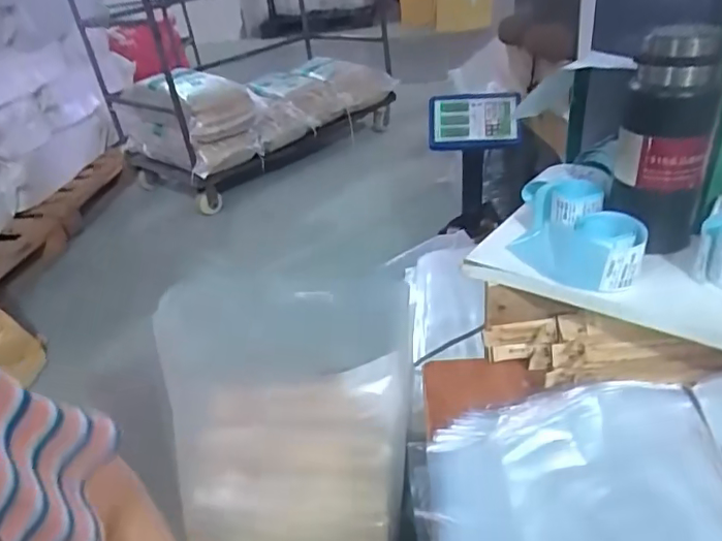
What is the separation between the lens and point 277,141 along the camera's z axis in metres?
2.357

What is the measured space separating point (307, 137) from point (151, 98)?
0.612 metres

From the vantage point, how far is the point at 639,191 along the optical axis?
1.885 ft

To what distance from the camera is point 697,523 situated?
16.56 inches

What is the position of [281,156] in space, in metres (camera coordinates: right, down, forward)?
(-0.333, -0.476, 2.381)

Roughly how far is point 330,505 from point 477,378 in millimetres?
211

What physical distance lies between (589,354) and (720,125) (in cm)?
24.9

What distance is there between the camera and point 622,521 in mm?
435

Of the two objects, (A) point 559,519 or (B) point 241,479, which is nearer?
(A) point 559,519

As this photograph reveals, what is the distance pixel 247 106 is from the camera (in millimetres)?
2213

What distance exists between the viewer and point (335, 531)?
0.608m

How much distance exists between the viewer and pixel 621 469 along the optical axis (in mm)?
470

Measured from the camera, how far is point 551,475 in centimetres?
50.4

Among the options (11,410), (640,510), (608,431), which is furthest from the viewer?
(608,431)

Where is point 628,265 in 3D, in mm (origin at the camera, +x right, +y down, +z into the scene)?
(247, -4, 536)

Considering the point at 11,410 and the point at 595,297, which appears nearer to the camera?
the point at 11,410

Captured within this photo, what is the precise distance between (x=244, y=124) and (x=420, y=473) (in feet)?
6.003

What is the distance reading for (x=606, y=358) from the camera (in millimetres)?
587

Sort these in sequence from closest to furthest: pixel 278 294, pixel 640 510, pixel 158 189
pixel 640 510 → pixel 278 294 → pixel 158 189

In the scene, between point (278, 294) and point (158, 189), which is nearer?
point (278, 294)

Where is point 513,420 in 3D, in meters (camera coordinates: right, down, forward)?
(0.149, 0.147, 0.565)

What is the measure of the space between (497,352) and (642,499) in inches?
9.38

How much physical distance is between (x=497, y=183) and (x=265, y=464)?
136.4cm
